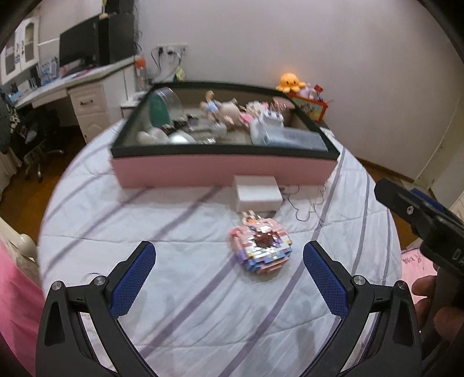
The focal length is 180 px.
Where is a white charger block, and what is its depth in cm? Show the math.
Position in the image: (258, 192)
Endpoints: (235, 193), (281, 194)
Apparent size = √((281 − 235)² + (194 − 193)²) = 46 px
Real size ≈ 5.1 cm
Depth = focal length × real size ÷ apparent size = 180 × 5.1 ÷ 46 = 20.0 cm
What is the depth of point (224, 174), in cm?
19.9
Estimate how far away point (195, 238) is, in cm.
16.4
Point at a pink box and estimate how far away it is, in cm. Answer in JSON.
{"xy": [220, 171], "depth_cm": 19.3}
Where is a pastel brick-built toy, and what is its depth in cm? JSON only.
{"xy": [261, 249], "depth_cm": 14.5}
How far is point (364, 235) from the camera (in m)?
0.185
